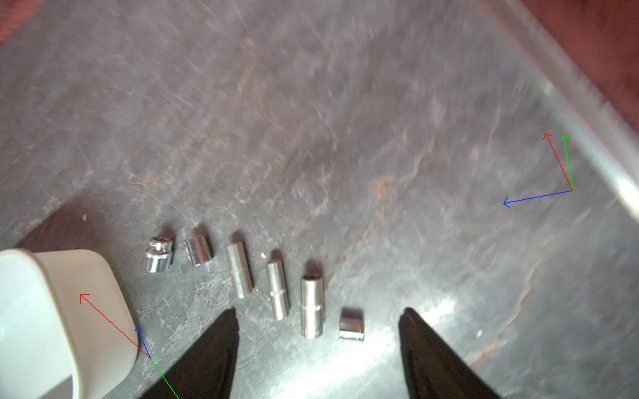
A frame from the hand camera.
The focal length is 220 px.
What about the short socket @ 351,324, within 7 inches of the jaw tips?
Yes
